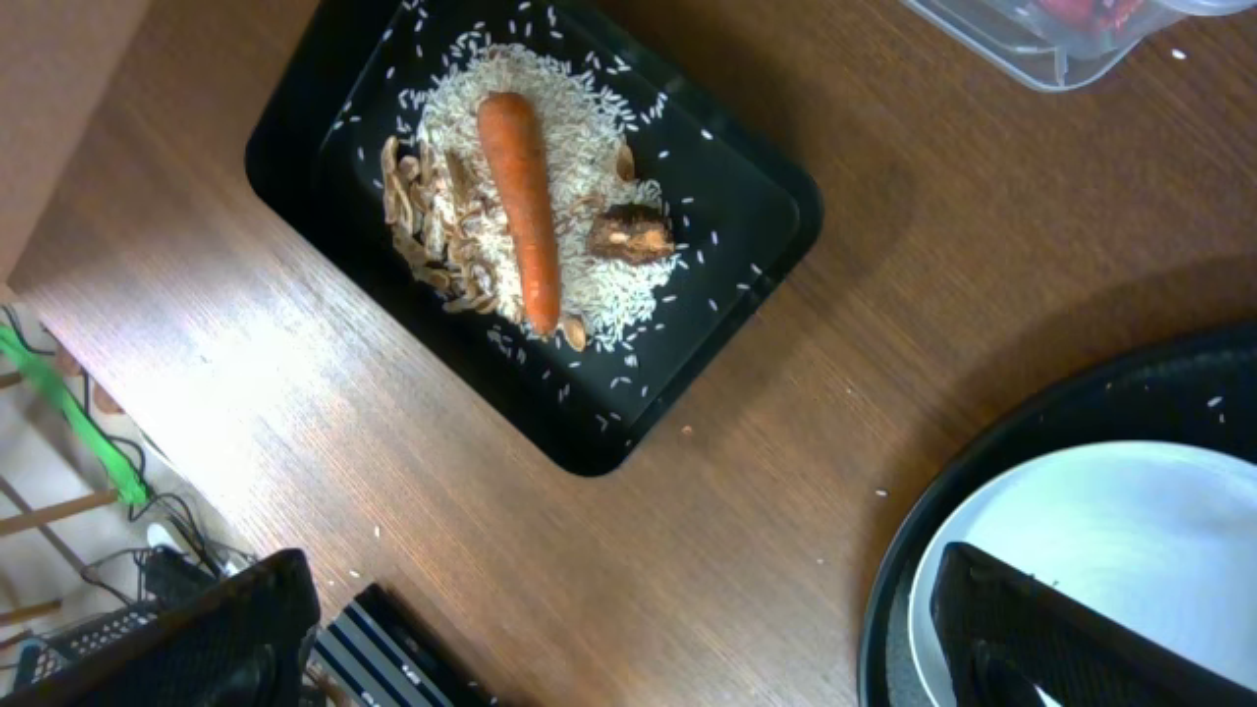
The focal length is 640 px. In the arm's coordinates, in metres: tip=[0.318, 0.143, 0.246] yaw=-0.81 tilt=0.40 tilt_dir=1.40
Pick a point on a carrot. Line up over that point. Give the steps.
Carrot: at (507, 124)
Going straight down, the gripper lands at: (746, 355)
Error right in the image ≈ -0.119 m
Error up in the image ≈ 0.116 m
Image right, in the arm's axes = (cos(yaw), sin(yaw)) = (cos(-0.81), sin(-0.81)) = (0.689, -0.724)
Image up, in the arm's axes = (-sin(yaw), cos(yaw)) = (0.724, 0.689)
Move = error right · image right + error up · image up = -0.119 · (0.689, -0.724) + 0.116 · (0.724, 0.689) = (0.002, 0.166) m
New position = tip + move = (0.318, 0.143) + (0.002, 0.166) = (0.320, 0.309) m
Length of the move = √(0.002² + 0.166²) = 0.166 m
Lined up already (within 0.02 m)? 0.166 ≥ 0.02, so no
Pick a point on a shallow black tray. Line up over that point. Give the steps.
Shallow black tray: at (334, 110)
Going straight down, the gripper lands at: (746, 355)
Error right in the image ≈ -0.240 m
Error up in the image ≈ 0.135 m
Image right, in the arm's axes = (cos(yaw), sin(yaw)) = (cos(-0.81), sin(-0.81)) = (0.689, -0.724)
Image up, in the arm's axes = (-sin(yaw), cos(yaw)) = (0.724, 0.689)
Move = error right · image right + error up · image up = -0.240 · (0.689, -0.724) + 0.135 · (0.724, 0.689) = (-0.068, 0.267) m
New position = tip + move = (0.318, 0.143) + (-0.068, 0.267) = (0.250, 0.410) m
Length of the move = √((-0.068)² + 0.267²) = 0.276 m
Lined up already (within 0.02 m)? 0.276 ≥ 0.02, so no
